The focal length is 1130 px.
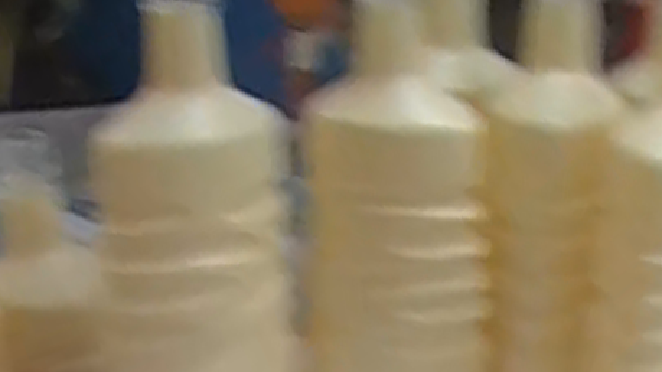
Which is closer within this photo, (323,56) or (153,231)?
(153,231)

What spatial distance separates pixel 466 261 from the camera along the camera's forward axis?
534mm

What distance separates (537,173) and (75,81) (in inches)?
19.84

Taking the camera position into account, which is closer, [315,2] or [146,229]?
[146,229]

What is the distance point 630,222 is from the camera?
0.493 meters

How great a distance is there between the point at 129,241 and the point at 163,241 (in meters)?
0.015

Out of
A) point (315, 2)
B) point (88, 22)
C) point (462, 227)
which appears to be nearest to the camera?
point (462, 227)

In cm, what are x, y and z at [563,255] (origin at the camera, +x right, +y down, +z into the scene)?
(11.0, 3.3, 53.0)

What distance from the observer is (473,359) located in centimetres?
55.9

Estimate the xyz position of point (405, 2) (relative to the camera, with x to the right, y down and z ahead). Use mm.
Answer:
(36, -88, 544)

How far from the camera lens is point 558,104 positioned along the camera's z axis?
1.802 feet

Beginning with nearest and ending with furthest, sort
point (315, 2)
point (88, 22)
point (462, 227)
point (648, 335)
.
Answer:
point (648, 335) → point (462, 227) → point (315, 2) → point (88, 22)

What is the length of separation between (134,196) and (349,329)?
0.429 feet

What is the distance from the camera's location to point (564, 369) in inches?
21.78

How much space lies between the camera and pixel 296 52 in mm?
740

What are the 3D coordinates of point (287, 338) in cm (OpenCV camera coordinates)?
(-2.2, 7.7, 56.9)

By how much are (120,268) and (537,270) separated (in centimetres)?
19.6

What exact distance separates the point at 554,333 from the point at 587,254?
49 millimetres

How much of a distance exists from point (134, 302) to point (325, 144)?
11.5 centimetres

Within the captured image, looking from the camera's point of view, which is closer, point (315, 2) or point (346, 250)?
point (346, 250)

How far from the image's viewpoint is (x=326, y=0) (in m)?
0.729

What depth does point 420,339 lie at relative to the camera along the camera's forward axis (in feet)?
1.804

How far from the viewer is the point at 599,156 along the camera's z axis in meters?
0.508
